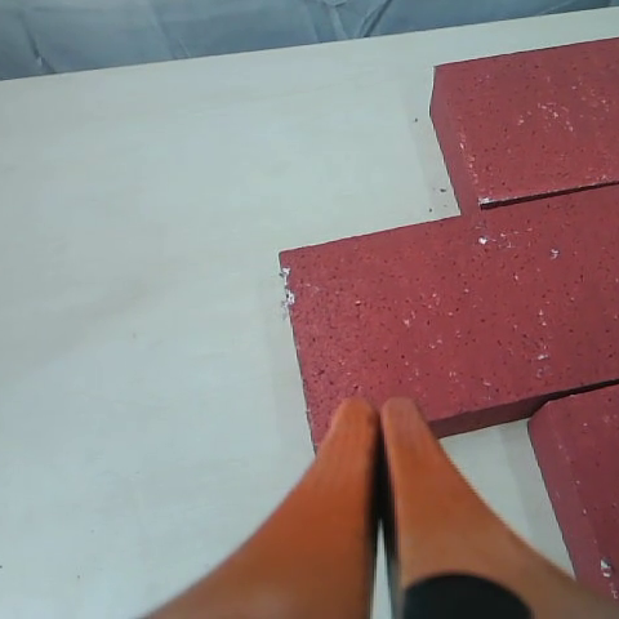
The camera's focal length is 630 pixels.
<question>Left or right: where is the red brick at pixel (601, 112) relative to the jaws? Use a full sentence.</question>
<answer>To bring the tool in line with the red brick at pixel (601, 112), nudge it right.</answer>
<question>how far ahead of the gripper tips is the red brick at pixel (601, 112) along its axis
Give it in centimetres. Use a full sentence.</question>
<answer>The approach-axis offset between the TCP and the red brick at pixel (601, 112) is 33 centimetres.</answer>
